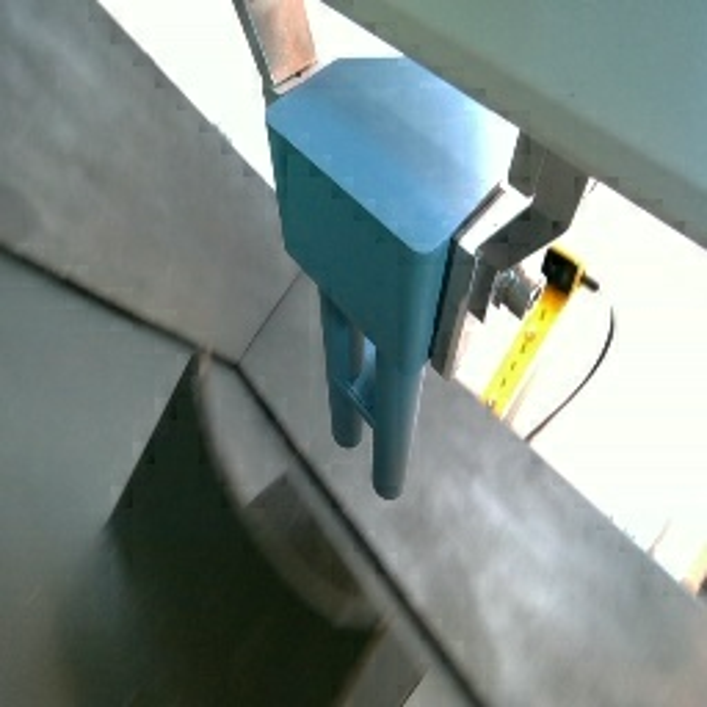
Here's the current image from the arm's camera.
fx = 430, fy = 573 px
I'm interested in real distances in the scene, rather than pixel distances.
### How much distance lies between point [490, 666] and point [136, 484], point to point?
The distance is about 26.9 centimeters.

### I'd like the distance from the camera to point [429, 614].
I'd say 33.8 centimeters.

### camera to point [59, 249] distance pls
It's 33.6 centimeters away.

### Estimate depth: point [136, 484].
Its depth is about 19.4 centimeters.

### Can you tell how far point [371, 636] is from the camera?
I'd estimate 12.7 centimeters.

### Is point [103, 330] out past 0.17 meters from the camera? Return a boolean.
true

